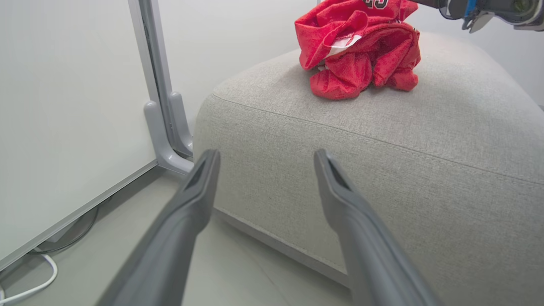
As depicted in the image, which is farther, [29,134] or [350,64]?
[29,134]

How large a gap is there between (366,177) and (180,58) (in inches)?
22.63

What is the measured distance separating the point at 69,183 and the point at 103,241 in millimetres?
152

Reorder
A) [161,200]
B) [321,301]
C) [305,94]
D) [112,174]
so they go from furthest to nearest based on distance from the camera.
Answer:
[161,200], [112,174], [321,301], [305,94]

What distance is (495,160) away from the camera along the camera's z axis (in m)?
0.25

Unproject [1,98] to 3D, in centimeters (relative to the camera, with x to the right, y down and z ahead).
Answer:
(-42.2, -8.4, 35.9)

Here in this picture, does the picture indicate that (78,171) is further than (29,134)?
Yes

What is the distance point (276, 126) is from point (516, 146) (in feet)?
0.91

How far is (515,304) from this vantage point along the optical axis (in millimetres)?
263

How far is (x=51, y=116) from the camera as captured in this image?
1.402 feet

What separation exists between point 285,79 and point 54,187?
488 millimetres

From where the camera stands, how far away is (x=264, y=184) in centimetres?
38.0

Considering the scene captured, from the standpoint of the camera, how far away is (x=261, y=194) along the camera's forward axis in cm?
39.3

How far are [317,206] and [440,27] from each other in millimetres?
1165

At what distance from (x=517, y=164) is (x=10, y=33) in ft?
2.25

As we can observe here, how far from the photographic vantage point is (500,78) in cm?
40.3

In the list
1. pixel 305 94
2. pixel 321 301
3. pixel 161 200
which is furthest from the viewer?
pixel 161 200

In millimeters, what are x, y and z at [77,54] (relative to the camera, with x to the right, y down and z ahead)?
(-358, -181, 432)

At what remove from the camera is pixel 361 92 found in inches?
13.53

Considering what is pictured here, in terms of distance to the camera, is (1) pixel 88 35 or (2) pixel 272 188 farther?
(1) pixel 88 35

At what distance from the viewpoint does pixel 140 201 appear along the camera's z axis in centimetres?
65.1

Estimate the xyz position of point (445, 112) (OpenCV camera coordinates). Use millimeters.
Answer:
(218, -51, 298)

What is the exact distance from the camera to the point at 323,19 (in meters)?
0.33
